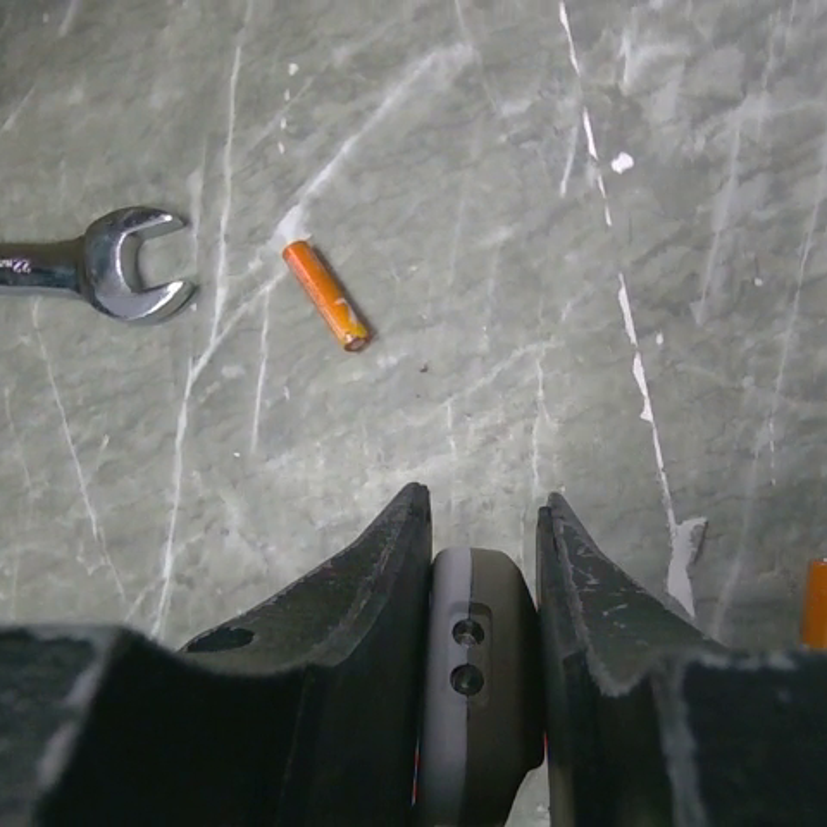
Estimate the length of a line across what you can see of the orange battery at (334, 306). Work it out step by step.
Real span ≈ 4.6 cm
Edges: (292, 242), (363, 349)
Span in the image = √((363 - 292)² + (349 - 242)²) = 128 px
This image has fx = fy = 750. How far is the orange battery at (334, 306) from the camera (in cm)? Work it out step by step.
Distance = focal length × real span / span in the image = 750 × 4.6 / 128 = 27.0 cm
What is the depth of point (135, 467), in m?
0.279
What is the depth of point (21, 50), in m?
0.295
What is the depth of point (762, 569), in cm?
23.7
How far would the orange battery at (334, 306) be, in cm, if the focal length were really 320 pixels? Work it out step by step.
Distance = focal length × real span / span in the image = 320 × 4.6 / 128 = 11.5 cm
